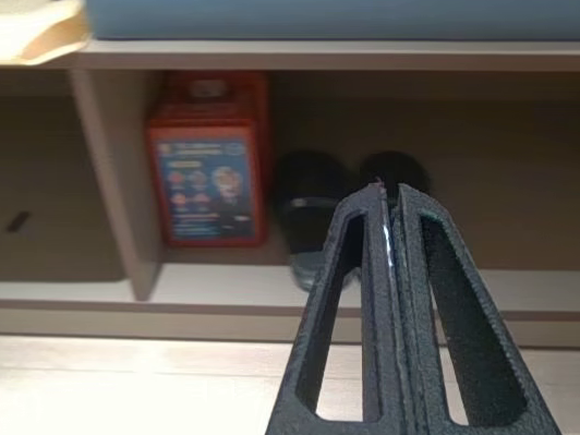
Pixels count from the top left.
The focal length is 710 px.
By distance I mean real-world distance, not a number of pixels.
Q: Between pixel column 316, row 162 and pixel column 143, row 252, what's the distance? Answer in a sentence.
A: It's about 31.1cm.
Q: If I'm looking through this camera, how far away is pixel column 55, row 228? Answer in a sentence.
A: The depth is 104.0cm.
Q: Give the depth of pixel column 17, row 74 relative to the camera. Tell me briefly.
A: Depth: 126.0cm.
Q: What's the camera's distance to pixel column 316, row 162? Tell me briefly.
A: Maybe 107.4cm.
Q: From the viewpoint of this shot, is pixel column 198, row 334 under 50cm away? Reply YES or NO.
A: NO
Q: Please compare pixel column 143, row 252 and pixel column 435, row 154 and say which is nearer to the camera. Answer in a sentence.
A: That would be pixel column 143, row 252.
Q: How far does pixel column 437, row 88 lie from the point of view of this shot? Answer in a sentence.
A: That's 123.7cm.
